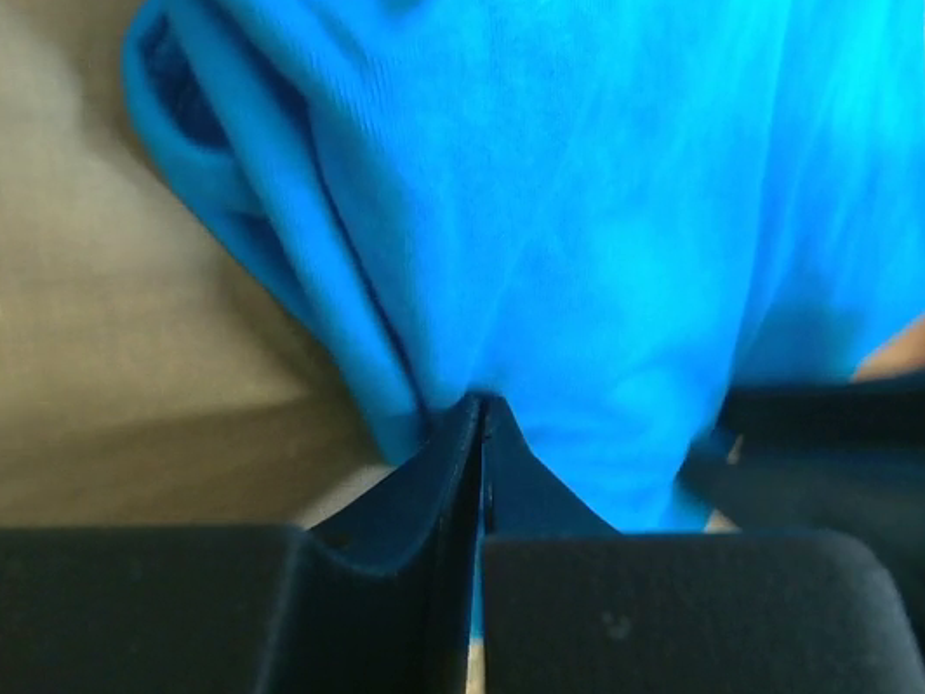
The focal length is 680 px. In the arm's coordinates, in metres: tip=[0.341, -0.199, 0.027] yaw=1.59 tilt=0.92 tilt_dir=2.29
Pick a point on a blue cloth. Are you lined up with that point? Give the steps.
Blue cloth: pixel (588, 162)
Going straight down, the gripper lands at: (451, 398)
Offset right in the image ≈ 0.025 m
Offset up in the image ≈ 0.053 m
Image right, in the arm's axes = (cos(yaw), sin(yaw)) = (cos(1.59), sin(1.59)) = (-0.019, 1.000)
Image up, in the arm's axes = (-sin(yaw), cos(yaw)) = (-1.000, -0.019)
Move = offset right × image right + offset up × image up = 0.025 × (-0.019, 1.000) + 0.053 × (-1.000, -0.019) = (-0.053, 0.024) m
Goal = tip + move = (0.341, -0.199) + (-0.053, 0.024) = (0.288, -0.175) m
Distance to move = √((-0.053)² + 0.024²) = 0.058 m
Lined up (within 0.02 m)? 0.058 ≥ 0.02, so no
